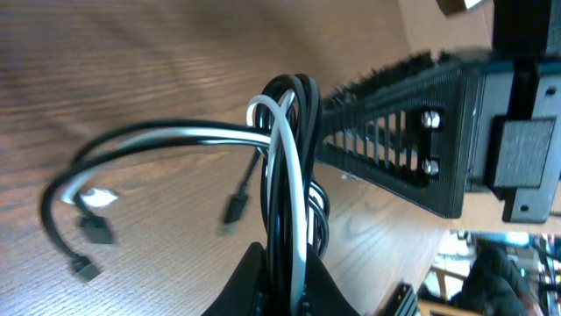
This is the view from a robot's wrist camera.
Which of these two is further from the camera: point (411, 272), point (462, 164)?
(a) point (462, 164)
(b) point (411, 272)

(b) point (411, 272)

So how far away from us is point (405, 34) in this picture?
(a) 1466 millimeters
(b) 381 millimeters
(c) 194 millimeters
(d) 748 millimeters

(d) 748 millimeters

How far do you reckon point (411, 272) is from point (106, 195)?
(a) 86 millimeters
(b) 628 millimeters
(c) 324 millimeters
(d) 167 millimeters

(b) 628 millimeters

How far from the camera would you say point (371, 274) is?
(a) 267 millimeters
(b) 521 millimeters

(b) 521 millimeters

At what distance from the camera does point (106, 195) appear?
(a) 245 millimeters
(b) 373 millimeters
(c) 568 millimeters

(a) 245 millimeters

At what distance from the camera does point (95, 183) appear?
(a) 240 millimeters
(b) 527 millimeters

(a) 240 millimeters

